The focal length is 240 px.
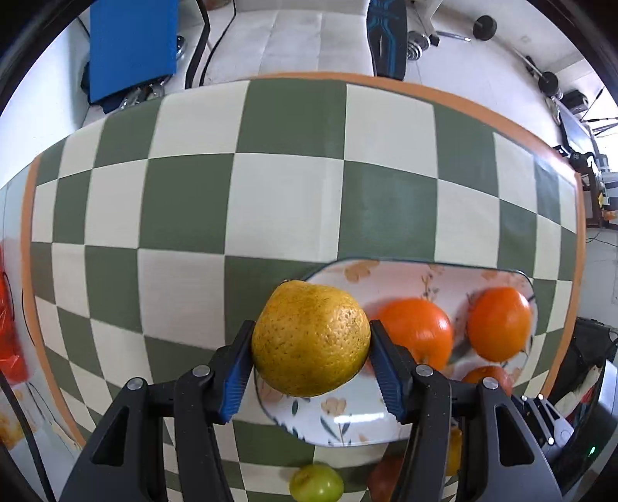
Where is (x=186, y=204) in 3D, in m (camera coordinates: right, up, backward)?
(-0.093, 0.043, -0.157)

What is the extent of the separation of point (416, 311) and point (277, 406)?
0.12m

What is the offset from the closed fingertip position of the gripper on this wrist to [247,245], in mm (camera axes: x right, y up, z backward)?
(-45, 46, -32)

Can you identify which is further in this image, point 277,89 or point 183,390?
point 277,89

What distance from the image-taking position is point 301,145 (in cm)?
15.8

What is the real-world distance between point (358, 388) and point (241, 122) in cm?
22.9

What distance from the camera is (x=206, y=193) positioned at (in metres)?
0.16

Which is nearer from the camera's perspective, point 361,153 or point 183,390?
point 183,390

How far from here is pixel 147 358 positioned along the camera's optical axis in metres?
0.17

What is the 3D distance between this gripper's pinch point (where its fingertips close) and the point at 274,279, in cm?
4.9

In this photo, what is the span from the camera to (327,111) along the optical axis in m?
0.16

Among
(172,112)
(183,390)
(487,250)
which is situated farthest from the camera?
(487,250)

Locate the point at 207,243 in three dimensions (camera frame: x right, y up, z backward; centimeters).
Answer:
(-7.5, 1.3, -16.1)

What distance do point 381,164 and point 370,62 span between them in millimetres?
525

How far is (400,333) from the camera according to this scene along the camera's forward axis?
124 millimetres

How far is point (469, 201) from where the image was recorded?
0.17m

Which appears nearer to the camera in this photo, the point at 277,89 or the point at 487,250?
the point at 277,89

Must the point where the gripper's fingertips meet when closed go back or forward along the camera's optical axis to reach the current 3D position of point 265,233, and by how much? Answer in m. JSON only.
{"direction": "forward", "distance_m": 0.032}

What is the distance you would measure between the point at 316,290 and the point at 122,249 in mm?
174

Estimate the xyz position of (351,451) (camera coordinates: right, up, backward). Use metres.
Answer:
(0.043, -0.199, -0.187)

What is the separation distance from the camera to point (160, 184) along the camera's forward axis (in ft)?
0.50

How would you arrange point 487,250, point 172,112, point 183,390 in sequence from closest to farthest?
point 183,390
point 172,112
point 487,250

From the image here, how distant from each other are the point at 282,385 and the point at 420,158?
0.18 meters

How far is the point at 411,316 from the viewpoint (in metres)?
0.12

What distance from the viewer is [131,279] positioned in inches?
6.25

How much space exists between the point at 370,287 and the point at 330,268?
3.5cm

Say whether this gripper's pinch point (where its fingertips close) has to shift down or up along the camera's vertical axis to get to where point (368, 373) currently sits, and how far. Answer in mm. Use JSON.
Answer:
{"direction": "down", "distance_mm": 54}
